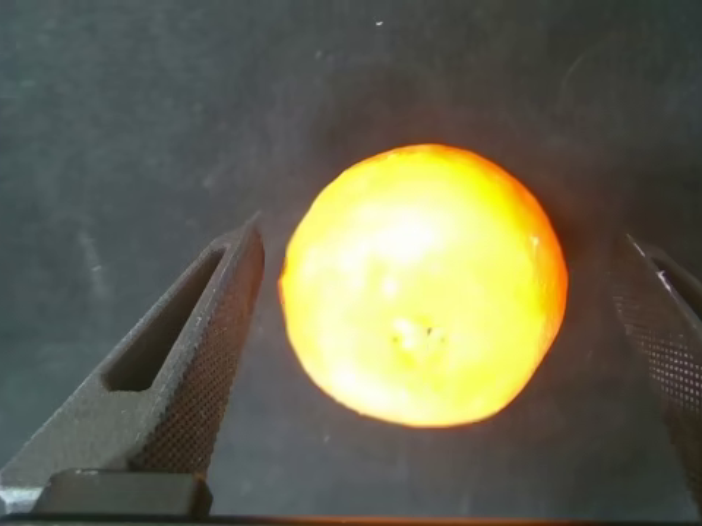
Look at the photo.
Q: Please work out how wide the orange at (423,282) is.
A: 0.065 m
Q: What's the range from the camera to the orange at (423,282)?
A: 0.102 m
